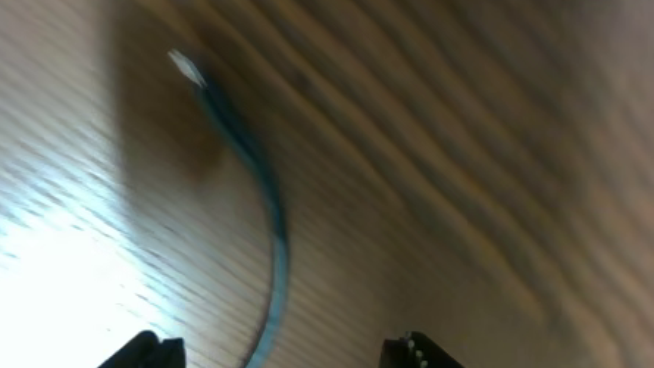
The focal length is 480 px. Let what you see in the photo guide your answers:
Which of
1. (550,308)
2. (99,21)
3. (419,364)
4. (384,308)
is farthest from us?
(550,308)

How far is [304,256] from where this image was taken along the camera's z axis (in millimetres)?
146

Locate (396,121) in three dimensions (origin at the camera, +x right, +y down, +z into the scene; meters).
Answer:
(0.020, -0.018, 0.145)

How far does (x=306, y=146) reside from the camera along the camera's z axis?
0.138 metres

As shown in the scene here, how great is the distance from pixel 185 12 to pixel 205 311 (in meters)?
0.085

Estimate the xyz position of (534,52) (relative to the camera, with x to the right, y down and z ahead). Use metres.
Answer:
(0.063, -0.041, 0.154)

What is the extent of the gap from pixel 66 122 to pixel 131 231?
0.110 ft

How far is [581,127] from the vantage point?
6.57 inches

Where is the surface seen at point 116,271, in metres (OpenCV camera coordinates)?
(-0.059, 0.025, 0.129)

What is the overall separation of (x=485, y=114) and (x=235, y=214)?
0.273 ft

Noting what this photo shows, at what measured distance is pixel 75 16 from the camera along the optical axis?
111 millimetres

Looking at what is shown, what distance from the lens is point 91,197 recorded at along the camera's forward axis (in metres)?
0.122

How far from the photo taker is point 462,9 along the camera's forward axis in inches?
5.62

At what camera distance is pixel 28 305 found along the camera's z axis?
0.123 m

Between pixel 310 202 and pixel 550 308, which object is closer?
pixel 310 202

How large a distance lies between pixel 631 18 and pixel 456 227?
87 millimetres

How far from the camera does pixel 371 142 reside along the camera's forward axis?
0.472ft

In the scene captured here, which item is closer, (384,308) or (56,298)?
(56,298)

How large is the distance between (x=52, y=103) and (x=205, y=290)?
6.6cm

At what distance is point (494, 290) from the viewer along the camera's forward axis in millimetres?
173

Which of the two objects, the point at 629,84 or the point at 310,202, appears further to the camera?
the point at 629,84

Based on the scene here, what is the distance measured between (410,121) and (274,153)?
0.043m

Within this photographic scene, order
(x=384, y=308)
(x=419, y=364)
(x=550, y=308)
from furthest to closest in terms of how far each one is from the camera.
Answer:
(x=550, y=308), (x=384, y=308), (x=419, y=364)
